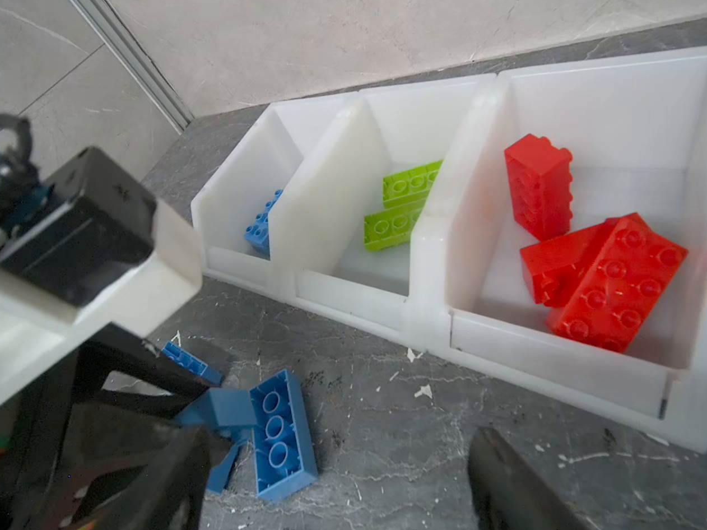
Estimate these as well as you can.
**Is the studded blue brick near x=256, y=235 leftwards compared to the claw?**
Yes.

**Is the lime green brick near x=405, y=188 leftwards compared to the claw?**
No.

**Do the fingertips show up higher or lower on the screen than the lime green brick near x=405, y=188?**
Lower.

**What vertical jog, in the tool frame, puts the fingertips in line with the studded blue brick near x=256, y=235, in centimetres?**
Down 9 centimetres.

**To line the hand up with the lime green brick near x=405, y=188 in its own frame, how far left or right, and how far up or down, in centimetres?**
Right 6 centimetres, down 3 centimetres.

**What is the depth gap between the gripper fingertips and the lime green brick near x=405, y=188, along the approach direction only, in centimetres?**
24 centimetres.

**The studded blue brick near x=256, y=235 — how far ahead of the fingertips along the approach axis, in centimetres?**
27 centimetres.

